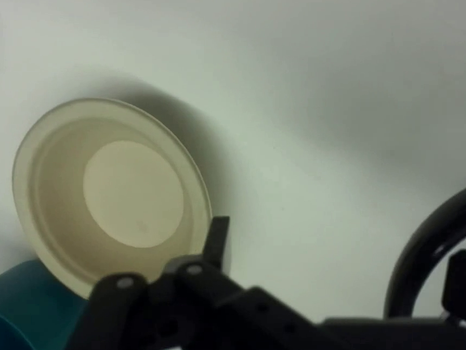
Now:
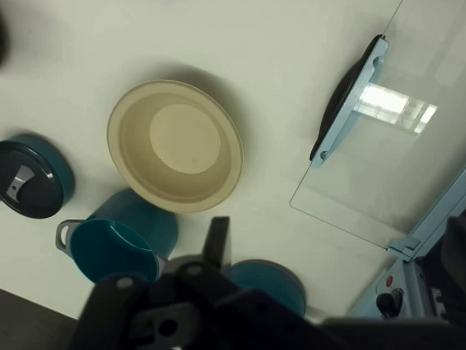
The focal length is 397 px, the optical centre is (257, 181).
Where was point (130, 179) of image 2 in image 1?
[38, 244]
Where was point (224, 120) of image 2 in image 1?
[189, 169]
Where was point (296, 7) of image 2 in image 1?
[321, 13]
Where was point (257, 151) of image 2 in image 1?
[237, 226]
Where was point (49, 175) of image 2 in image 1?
out of view
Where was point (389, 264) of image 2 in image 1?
out of view
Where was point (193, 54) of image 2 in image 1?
[160, 71]
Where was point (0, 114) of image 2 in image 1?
out of view
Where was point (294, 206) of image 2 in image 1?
hidden
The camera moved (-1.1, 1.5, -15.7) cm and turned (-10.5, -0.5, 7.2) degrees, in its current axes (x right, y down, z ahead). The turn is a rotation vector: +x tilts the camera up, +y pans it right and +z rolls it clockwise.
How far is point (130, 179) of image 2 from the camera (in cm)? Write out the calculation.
In image 1: (38, 244)
Lens distortion: small
With the camera's turn undone = (38, 244) rotated by (10.5, 0.5, -7.2) degrees = (51, 197)
Shift in x = 51 − 130 = -79 px
Pixels from centre = 51 − 257 = -206 px
Depth = (focal length × move right − pixels from centre × move ahead) ÷ shift = (397 × (-1.1) − (-206) × (-15.7)) ÷ (-79) = (-436.7 − 3234.2) ÷ (-79) = -3670.9 ÷ (-79) = 46.5 cm
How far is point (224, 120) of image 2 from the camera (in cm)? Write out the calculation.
In image 1: (189, 169)
Lens distortion: small
With the camera's turn undone = (189, 169) rotated by (10.5, 0.5, -7.2) degrees = (186, 104)
Shift in x = 186 − 224 = -38 px
Pixels from centre = 186 − 257 = -71 px
Depth = (focal length × move right − pixels from centre × move ahead) ÷ shift = (397 × (-1.1) − (-71) × (-15.7)) ÷ (-38) = (-436.7 − 1114.7) ÷ (-38) = -1551.4 ÷ (-38) = 40.8 cm
